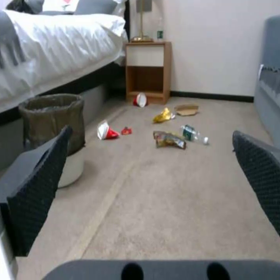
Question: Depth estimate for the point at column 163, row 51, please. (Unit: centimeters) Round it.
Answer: 159 centimeters

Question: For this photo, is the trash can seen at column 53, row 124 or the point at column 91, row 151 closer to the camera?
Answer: the trash can seen at column 53, row 124

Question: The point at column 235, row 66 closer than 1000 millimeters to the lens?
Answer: no

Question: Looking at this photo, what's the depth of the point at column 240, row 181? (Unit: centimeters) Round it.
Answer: 79 centimeters

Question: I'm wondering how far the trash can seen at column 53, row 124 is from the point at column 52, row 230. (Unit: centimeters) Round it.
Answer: 27 centimeters

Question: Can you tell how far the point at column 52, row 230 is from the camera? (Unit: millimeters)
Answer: 591 millimeters

